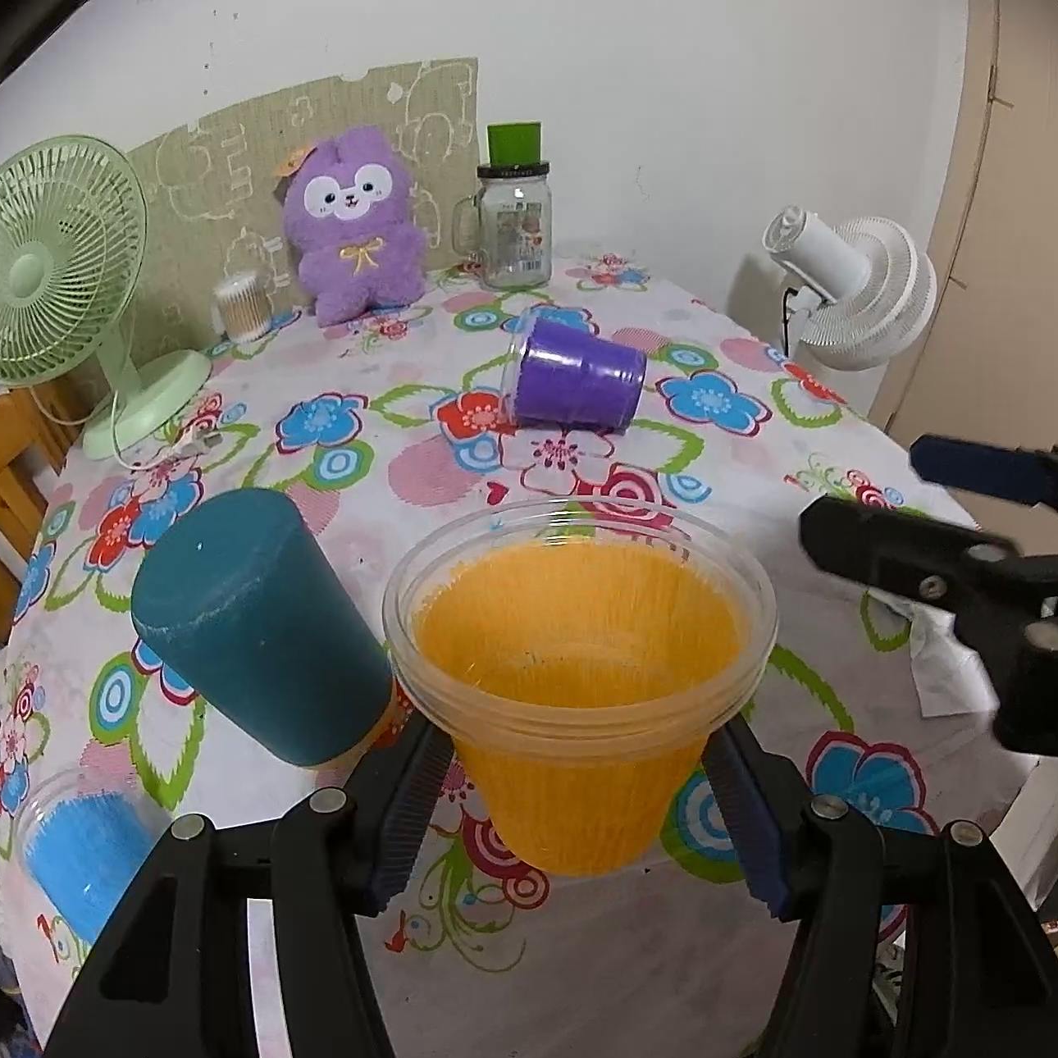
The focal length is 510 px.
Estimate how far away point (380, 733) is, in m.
0.190
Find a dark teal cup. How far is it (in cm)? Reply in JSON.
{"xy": [238, 597], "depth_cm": 10.8}
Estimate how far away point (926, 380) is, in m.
0.940
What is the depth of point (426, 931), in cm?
14.3
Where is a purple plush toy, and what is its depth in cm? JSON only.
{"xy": [347, 198], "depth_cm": 35.1}
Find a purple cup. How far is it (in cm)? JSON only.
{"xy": [566, 376], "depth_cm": 27.0}
